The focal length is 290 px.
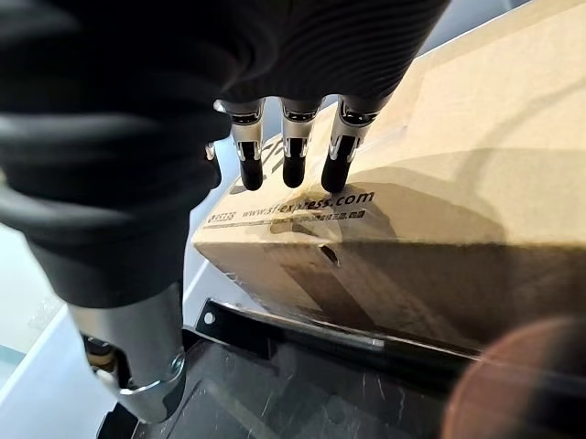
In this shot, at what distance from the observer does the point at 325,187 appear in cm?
13.9

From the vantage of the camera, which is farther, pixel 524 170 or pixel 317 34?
pixel 524 170

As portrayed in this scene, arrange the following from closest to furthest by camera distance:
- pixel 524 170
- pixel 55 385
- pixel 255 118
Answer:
pixel 524 170 < pixel 255 118 < pixel 55 385

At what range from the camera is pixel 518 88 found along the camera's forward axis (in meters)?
0.102

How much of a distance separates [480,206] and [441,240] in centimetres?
1.5

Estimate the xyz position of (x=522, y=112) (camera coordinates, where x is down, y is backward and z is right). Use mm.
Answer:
(-40, -95, 80)

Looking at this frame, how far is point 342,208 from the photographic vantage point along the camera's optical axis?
12.5 cm

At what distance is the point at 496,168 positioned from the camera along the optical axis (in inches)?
3.47

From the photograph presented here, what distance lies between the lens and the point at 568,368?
0.082m

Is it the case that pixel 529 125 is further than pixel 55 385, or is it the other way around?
pixel 55 385

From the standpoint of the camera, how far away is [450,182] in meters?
0.096

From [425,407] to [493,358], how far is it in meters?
0.027

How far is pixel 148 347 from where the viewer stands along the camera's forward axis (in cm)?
7.3

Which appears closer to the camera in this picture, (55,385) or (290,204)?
(290,204)

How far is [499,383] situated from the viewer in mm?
85

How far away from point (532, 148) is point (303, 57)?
72 mm

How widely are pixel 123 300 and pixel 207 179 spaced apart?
3.1cm

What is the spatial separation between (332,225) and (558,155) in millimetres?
71

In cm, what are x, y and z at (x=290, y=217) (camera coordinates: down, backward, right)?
(-0.8, -14.9, 0.6)

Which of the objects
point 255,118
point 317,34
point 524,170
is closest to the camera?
point 317,34

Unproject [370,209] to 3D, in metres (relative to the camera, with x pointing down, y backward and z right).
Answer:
(-0.009, -0.112, 0.036)

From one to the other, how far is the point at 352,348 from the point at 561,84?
0.115 metres

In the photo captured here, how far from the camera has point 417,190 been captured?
0.339 ft
